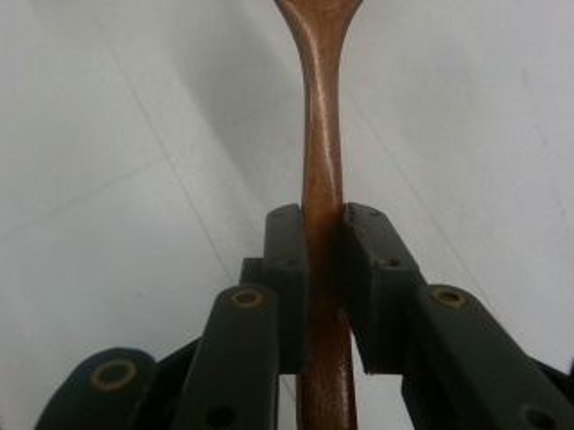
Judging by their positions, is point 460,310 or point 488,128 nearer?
point 460,310

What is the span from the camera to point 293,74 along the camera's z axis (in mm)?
191

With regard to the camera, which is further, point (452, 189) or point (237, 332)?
point (452, 189)

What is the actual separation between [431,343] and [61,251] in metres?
0.16

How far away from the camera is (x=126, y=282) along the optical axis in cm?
16.9

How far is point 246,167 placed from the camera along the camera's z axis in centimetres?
18.1

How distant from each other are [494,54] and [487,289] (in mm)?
118

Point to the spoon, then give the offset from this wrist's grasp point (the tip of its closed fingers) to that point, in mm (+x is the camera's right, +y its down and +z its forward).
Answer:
(321,142), offset (0, -25, -13)

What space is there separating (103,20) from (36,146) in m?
0.07

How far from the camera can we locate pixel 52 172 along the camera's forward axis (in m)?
0.18

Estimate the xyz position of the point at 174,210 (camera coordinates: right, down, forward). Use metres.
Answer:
(-0.050, -0.002, 0.176)

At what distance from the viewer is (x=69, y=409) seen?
50 mm

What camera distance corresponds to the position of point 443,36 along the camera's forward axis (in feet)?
0.65

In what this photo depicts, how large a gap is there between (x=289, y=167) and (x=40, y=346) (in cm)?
13.1

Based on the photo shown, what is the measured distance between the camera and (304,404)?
0.09 m

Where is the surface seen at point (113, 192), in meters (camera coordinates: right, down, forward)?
(-0.079, -0.010, 0.177)

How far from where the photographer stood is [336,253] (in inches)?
3.72
